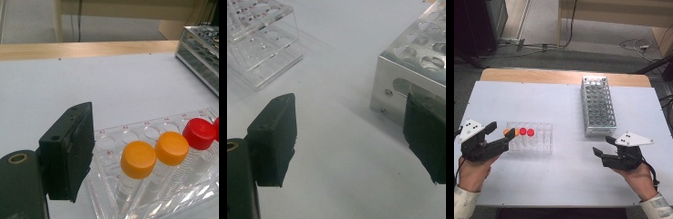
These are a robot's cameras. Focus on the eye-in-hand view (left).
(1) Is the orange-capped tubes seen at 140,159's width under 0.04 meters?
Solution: Yep
